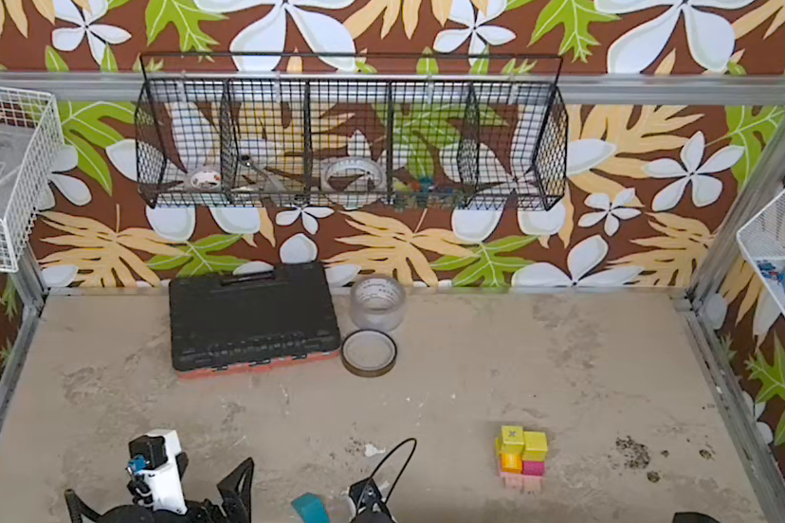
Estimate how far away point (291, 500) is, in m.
0.971
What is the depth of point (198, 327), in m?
1.110
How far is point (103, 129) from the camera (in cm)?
101.1
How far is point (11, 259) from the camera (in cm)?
81.4
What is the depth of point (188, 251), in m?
1.207
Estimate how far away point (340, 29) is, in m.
0.899
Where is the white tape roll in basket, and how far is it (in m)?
(349, 173), 1.008 m
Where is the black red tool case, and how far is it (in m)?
(234, 321), 1.130 m
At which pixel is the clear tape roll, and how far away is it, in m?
(377, 301), 1.212 m
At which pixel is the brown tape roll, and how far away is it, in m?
(370, 352), 1.142 m
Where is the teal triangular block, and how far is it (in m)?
(313, 511), 0.960 m
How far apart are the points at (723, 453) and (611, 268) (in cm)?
37.3
